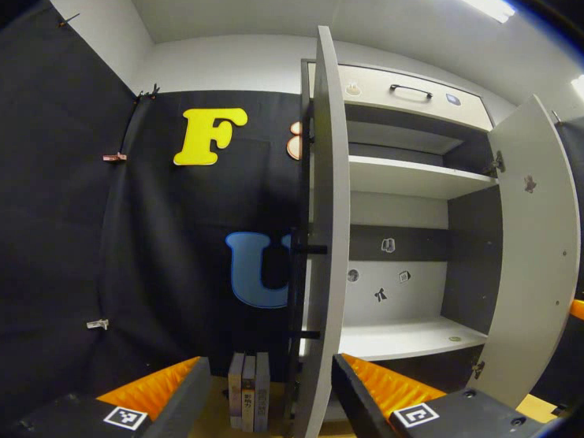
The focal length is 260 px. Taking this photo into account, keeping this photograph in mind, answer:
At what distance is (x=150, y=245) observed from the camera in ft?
2.678

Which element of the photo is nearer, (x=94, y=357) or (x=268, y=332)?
(x=94, y=357)

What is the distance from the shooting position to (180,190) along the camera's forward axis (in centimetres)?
88.8

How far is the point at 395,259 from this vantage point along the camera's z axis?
0.717m

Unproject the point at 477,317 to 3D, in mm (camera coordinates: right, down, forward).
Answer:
(525, 289, 509)

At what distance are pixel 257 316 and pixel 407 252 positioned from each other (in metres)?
0.591

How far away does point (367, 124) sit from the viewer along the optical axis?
62.1 cm

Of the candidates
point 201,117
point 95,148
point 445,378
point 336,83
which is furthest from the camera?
point 201,117

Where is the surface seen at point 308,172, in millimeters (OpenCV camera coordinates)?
(34, -107, 499)

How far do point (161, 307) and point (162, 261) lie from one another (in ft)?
0.668

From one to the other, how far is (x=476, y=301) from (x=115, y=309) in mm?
1192

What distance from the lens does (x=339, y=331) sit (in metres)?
0.200

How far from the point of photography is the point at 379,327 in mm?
624

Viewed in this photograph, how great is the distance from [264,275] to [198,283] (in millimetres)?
249

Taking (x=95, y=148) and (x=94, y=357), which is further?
(x=95, y=148)

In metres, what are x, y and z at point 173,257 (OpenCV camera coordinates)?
(-0.429, 0.156, 0.834)

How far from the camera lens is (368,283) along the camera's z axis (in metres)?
0.709

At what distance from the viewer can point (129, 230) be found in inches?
31.71

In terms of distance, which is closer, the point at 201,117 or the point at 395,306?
the point at 395,306

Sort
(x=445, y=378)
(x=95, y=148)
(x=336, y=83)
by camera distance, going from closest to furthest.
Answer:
(x=336, y=83), (x=445, y=378), (x=95, y=148)

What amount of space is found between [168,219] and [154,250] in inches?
5.67

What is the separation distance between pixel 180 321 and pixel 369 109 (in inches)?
38.66

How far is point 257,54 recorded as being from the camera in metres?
1.110
